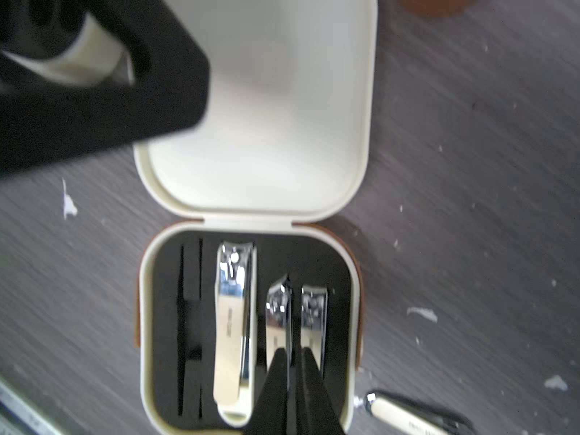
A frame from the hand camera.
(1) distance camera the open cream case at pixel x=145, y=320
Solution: Somewhere near 12.5 centimeters.
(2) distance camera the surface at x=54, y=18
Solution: Somewhere near 12.0 centimeters.
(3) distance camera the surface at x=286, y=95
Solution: Somewhere near 12.1 centimeters.
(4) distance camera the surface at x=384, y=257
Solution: Somewhere near 12.4 centimeters.
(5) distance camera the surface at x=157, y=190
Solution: Somewhere near 12.6 centimeters.
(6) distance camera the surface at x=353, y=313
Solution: Somewhere near 11.1 centimeters.
